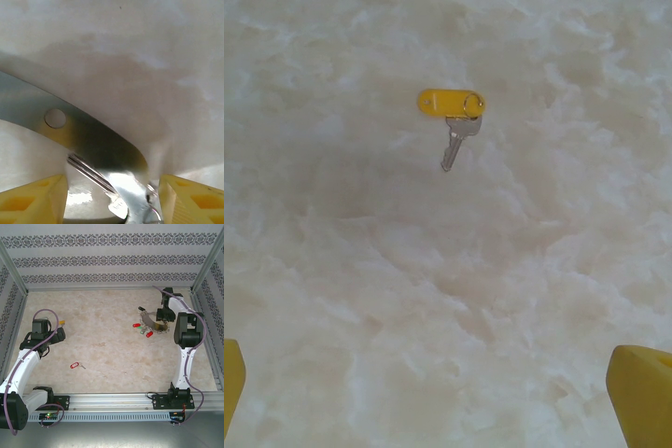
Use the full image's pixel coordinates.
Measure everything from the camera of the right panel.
Teleop check — nudging the hand 9 cm forward, would it still be short of the yellow-tagged key at pixel column 450, row 103?
Yes
Camera view: the yellow-tagged key at pixel column 450, row 103 left or right of the gripper?
Right
by how far is the yellow-tagged key at pixel column 450, row 103 above or below the gripper axis in the wrist cam image
Report lengths in cm.
3.6 cm up
